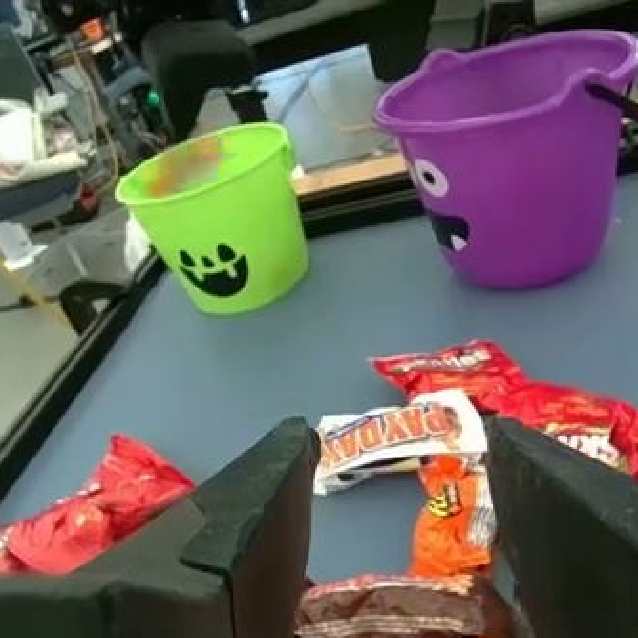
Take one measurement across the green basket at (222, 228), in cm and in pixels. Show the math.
Physical span ~ 11.8 cm
Opposite edges: (157, 251), (295, 196)
Apparent span = sqrt((295 - 157)**2 + (251 - 196)**2) = 149 px
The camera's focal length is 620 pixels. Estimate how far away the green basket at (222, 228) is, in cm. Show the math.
Depth = focal length * physical span / apparent span = 620 * 11.8 / 149 = 49.1 cm
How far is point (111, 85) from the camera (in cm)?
414.5
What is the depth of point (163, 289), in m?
0.600
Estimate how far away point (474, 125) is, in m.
0.334
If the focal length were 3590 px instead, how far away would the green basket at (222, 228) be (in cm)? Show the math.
Depth = focal length * physical span / apparent span = 3590 * 11.8 / 149 = 284.3 cm
